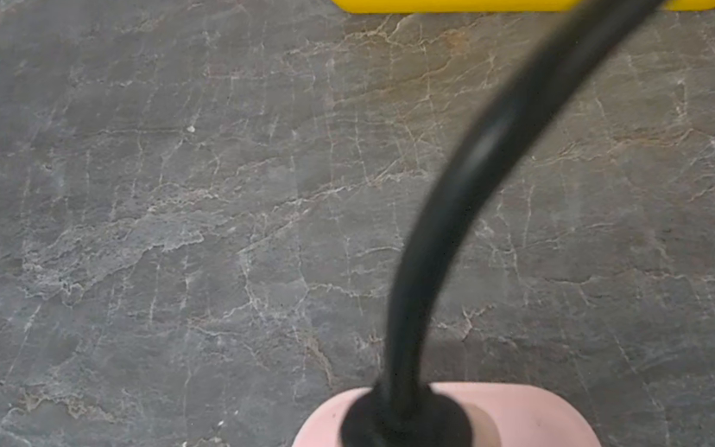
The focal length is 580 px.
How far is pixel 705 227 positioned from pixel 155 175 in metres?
0.25

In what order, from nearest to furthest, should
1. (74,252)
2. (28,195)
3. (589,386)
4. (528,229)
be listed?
(589,386)
(528,229)
(74,252)
(28,195)

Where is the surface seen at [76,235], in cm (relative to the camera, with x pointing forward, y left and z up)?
(30.2, 13.8, -0.5)

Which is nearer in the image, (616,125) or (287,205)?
(616,125)

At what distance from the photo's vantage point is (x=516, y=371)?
20.6 cm

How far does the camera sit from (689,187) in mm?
214

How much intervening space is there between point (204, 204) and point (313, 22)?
0.11 meters

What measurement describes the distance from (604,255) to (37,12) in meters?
0.39

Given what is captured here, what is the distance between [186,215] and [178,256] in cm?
2.0

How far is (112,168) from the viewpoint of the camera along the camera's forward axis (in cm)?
31.6

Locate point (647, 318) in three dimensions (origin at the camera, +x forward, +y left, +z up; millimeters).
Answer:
(199, -102, -31)

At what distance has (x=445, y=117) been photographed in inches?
10.38

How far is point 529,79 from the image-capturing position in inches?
2.32

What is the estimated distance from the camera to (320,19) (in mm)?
319

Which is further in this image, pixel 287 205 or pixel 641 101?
pixel 287 205

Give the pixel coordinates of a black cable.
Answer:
(549, 48)

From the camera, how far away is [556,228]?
0.22m

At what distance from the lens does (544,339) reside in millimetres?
207
